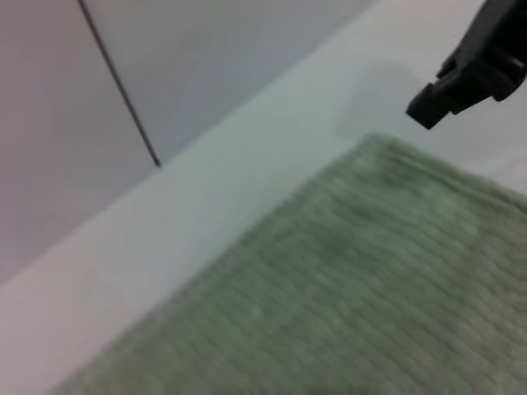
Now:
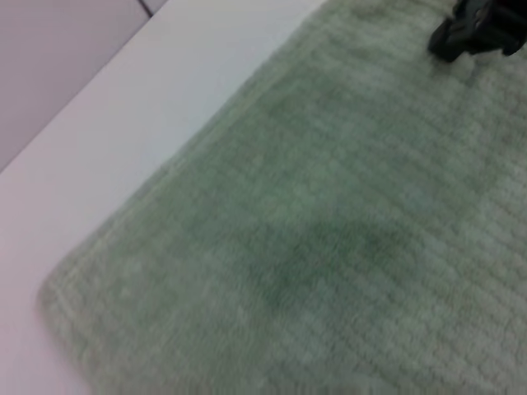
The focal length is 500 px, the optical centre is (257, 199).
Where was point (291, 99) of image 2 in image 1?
[293, 251]
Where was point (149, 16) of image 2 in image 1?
[157, 166]
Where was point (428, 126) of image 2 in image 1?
[435, 288]
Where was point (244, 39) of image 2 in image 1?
[248, 192]
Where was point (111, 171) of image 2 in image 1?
[96, 315]
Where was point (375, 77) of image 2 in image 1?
[378, 236]
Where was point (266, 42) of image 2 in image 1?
[269, 196]
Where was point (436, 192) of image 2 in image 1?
[448, 360]
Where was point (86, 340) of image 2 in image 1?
out of view
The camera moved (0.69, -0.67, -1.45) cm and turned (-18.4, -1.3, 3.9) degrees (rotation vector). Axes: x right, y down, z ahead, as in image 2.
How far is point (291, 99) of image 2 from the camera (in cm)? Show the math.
In image 1: (293, 251)
Lens distortion: small
With the camera's turn undone = (293, 251) rotated by (18.4, 1.3, -3.9) degrees = (303, 85)
Shift in y = 85 - 99 = -14 px
Pixels from centre = 85 - 199 = -114 px
Depth = (focal length * move down - pixels from centre * move ahead) / shift = (500 * (-0.67) - (-114) * (-1.45)) / (-14) = (-335 - 165.3) / (-14) = -500.3 / (-14) = 35.7 cm
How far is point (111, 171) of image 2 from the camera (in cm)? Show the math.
In image 1: (96, 315)
Lens distortion: small
With the camera's turn undone = (96, 315) rotated by (18.4, 1.3, -3.9) degrees = (115, 162)
Shift in y = 162 - 171 = -9 px, too small to triangulate
Depth by eye: about 38.3 cm
